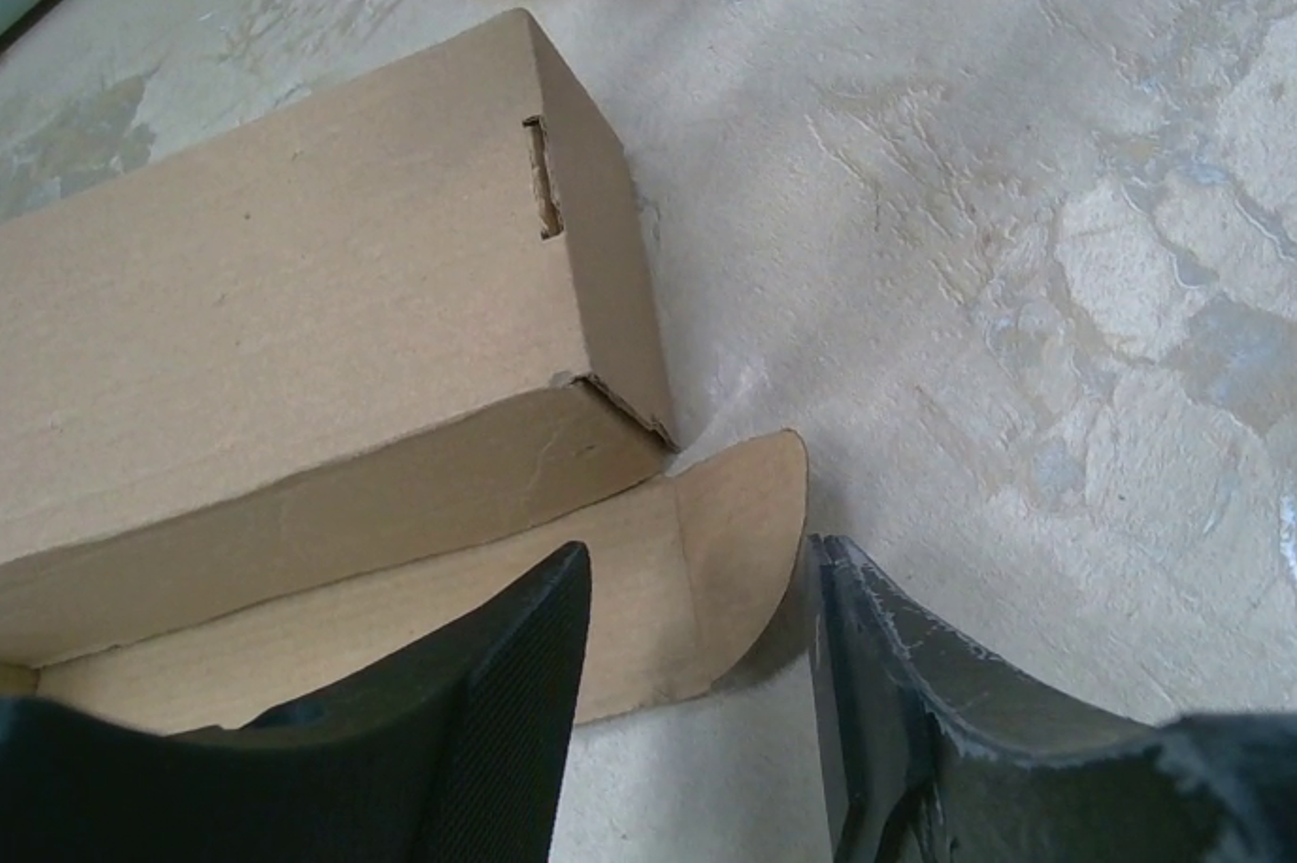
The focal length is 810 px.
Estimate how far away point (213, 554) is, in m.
0.170
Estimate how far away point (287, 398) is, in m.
0.155
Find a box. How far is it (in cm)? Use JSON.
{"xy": [302, 372], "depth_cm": 15.6}
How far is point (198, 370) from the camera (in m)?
0.163
